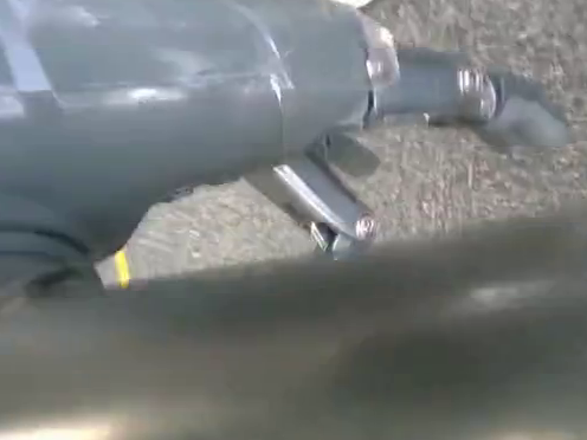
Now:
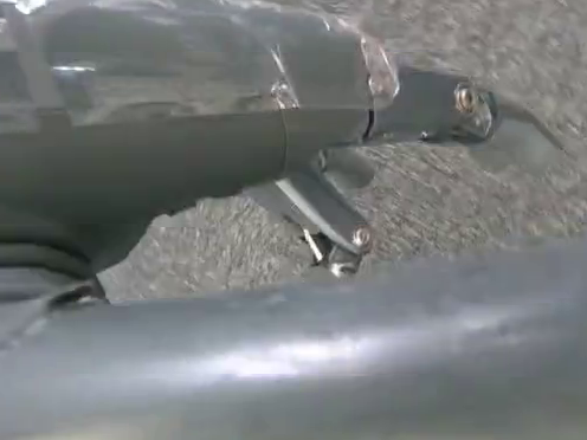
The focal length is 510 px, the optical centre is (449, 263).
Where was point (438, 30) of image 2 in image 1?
out of view
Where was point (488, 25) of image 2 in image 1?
out of view
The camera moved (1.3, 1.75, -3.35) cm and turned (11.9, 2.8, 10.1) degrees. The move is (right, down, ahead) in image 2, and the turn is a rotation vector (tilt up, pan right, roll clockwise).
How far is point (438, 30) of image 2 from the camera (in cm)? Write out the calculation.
In image 1: out of view, so can't triangulate
Depth by eye ≈ 57.9 cm
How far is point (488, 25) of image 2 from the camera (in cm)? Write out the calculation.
In image 1: out of view, so can't triangulate
Depth by eye ≈ 55.5 cm
